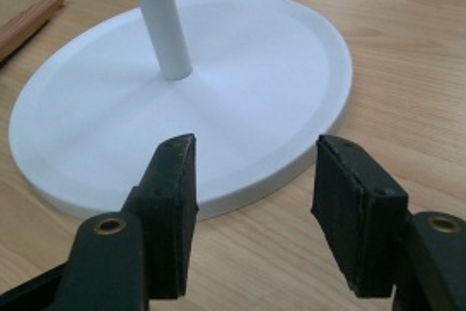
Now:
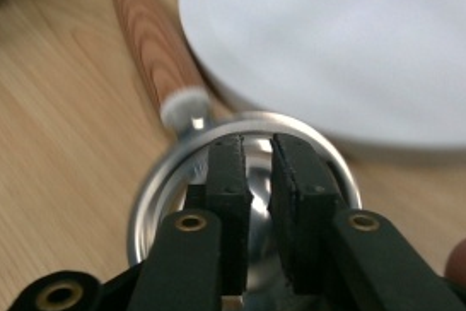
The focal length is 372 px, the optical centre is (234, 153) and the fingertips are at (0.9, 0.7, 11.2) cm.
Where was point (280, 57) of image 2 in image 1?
[80, 155]
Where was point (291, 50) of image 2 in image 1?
[88, 149]
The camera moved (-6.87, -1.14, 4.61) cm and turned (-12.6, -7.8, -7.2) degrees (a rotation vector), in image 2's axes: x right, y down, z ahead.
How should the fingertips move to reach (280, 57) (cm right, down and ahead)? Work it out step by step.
Same point in image 1: (80, 155)
Lens distortion: small
With the camera's turn undone = (80, 155) rotated by (12.6, 7.8, 7.2) degrees = (139, 58)
Shift in x = 139 - 280 = -141 px
Pixels from centre = 139 - 234 = -95 px
Depth = (focal length × move right - pixels from centre × move ahead) / shift = (372 × (-6.87) - (-95) × 4.61) / (-141) = (-2555.64 - (-437.95)) / (-141) = -2117.69 / (-141) = 15.0 cm
Right of the camera = (x - centre x) × depth / focal length = (280 - 234) × 15.0 / 372 = 1.9 cm
Down from the camera = (y - centre y) × depth / focal length = (57 - 153) × 15.0 / 372 = -3.9 cm
Offset = (right, down, depth) - fingertips = (1.9, -3.9, 15.0) - (0.9, 0.7, 11.2) = (1.0, -4.6, 3.8) cm
Between the fingers? no
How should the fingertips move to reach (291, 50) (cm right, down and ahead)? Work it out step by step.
Same point in image 1: (88, 149)
Lens distortion: small
With the camera's turn undone = (88, 149) rotated by (12.6, 7.8, 7.2) degrees = (147, 53)
Shift in x = 147 - 291 = -144 px
Pixels from centre = 147 - 234 = -87 px
Depth = (focal length × move right - pixels from centre × move ahead) / shift = (372 × (-6.87) - (-87) × 4.61) / (-144) = (-2555.64 - (-401.07)) / (-144) = -2154.57 / (-144) = 15.0 cm
Right of the camera = (x - centre x) × depth / focal length = (291 - 234) × 15.0 / 372 = 2.3 cm
Down from the camera = (y - centre y) × depth / focal length = (50 - 153) × 15.0 / 372 = -4.2 cm
Offset = (right, down, depth) - fingertips = (2.3, -4.2, 15.0) - (0.9, 0.7, 11.2) = (1.4, -4.9, 3.8) cm
Between the fingers? no
